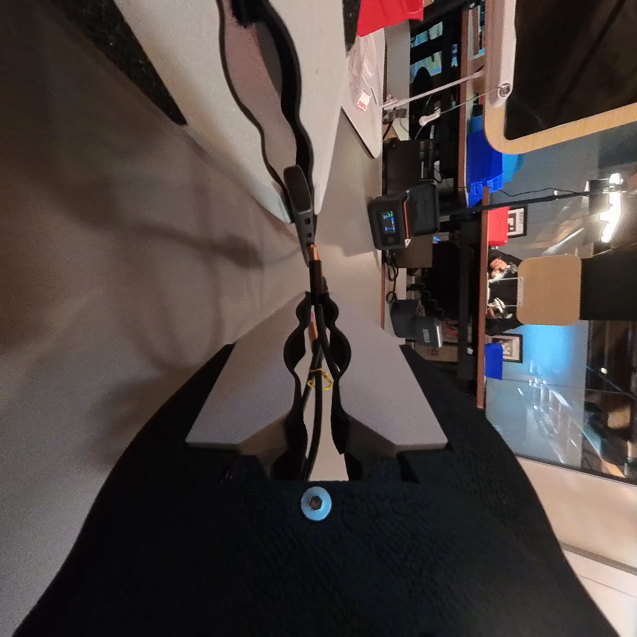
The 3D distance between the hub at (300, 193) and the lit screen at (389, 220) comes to 31.6 centimetres.
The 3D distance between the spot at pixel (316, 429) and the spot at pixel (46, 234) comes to 17.0 centimetres.
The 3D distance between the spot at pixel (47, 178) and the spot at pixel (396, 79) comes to 61.7 centimetres.
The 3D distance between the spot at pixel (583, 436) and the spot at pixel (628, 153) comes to 301.6 centimetres.
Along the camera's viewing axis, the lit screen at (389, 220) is 39.6 centimetres out.
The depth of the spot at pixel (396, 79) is 50.5 centimetres.
